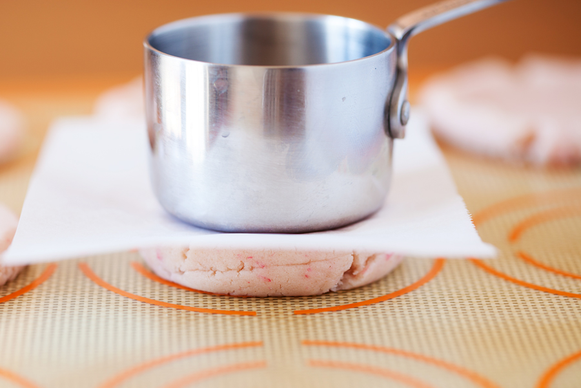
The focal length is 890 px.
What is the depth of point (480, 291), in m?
0.240
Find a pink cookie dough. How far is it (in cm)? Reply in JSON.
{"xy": [269, 269], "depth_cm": 22.7}
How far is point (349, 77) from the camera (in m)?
0.219
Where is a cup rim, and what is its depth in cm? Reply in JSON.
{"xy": [265, 16], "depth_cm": 26.7}
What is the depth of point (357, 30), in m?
0.258
